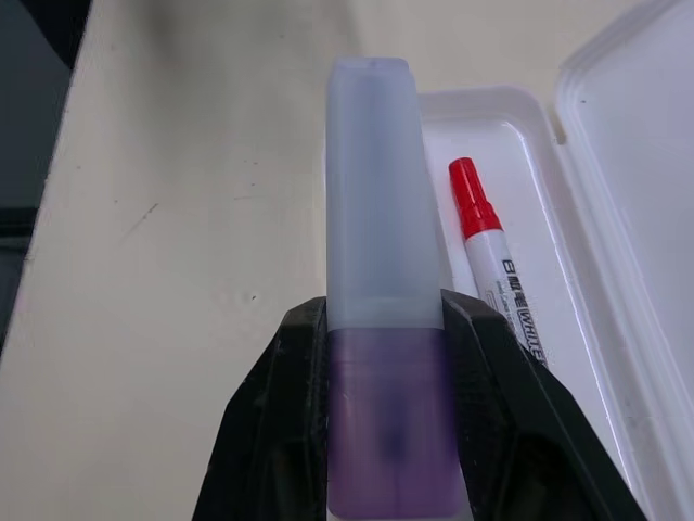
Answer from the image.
Question: Tell me how far into the scene the chunky pale purple marker seen at (381, 271) sits, measured from the camera. (Unit: metres)
Answer: Roughly 0.090 m.

Question: How far apart are the chunky pale purple marker seen at (381, 271) and the surface at (358, 414) in real space, point to point, in metres?
Answer: Roughly 0.029 m.

Question: Which is further into the scene, the surface at (253, 312) or the surface at (530, 150)?
Answer: The surface at (530, 150).

Question: How distant is the surface at (258, 263) from the surface at (253, 312), in metres?
Answer: Roughly 0.019 m.

Question: Any idea how far the surface at (561, 354) is from the surface at (180, 305), in metres?
Answer: Roughly 0.135 m.

Question: What is the distance between the camera and the surface at (180, 305), in metres?
Answer: Roughly 0.152 m.

Question: Find which of the surface at (258, 263) and the surface at (358, 414) lies farther from the camera.
Answer: The surface at (258, 263).

